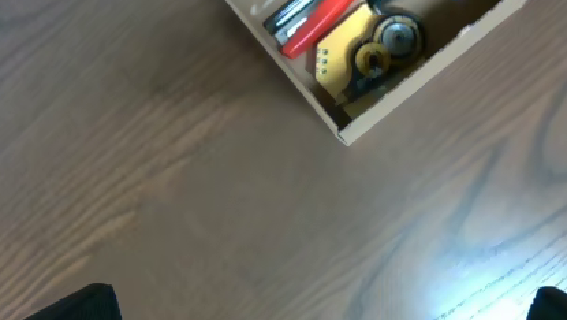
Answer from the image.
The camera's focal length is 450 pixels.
Operator: Tell me the distance from the viewpoint to point column 335, row 171. In cm, please.
Robot: 38.8cm.
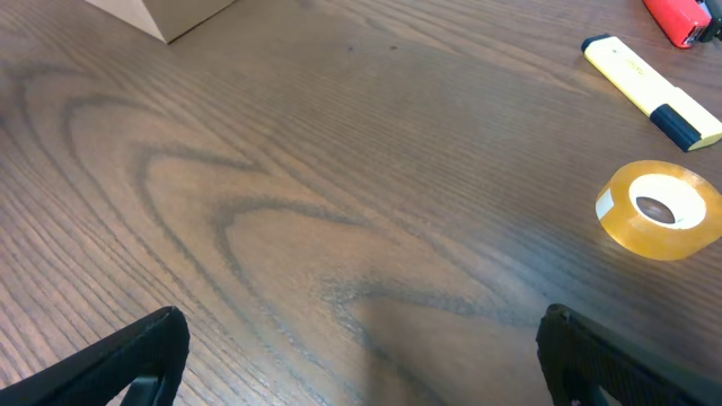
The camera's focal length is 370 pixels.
Operator: Tell me the distance from the viewpoint to point column 305, row 32. In cm, please.
Robot: 34.8cm.
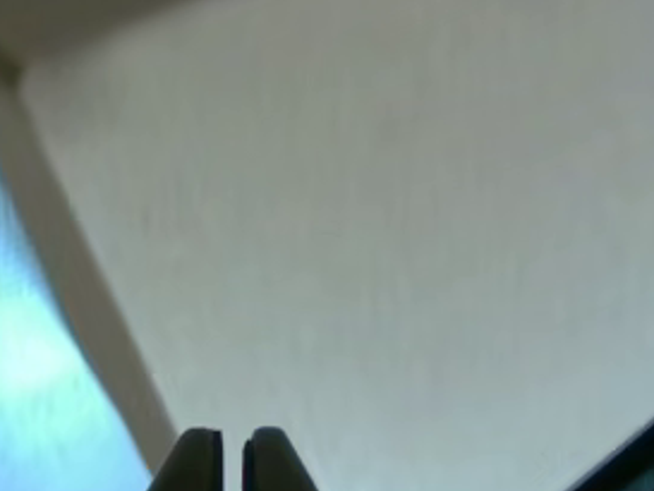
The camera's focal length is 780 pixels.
Operator: Tell me the distance from the viewpoint to point column 432, row 149. In cm, please.
Robot: 17.8cm.
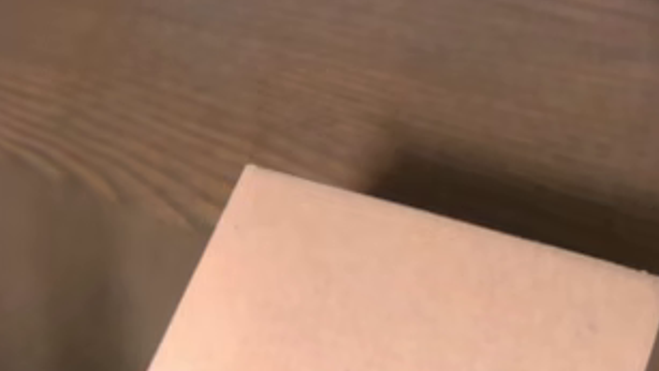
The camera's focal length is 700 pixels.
Operator: Tell me the distance from the viewpoint to point column 138, row 234. In cm, please.
Robot: 49.0cm.
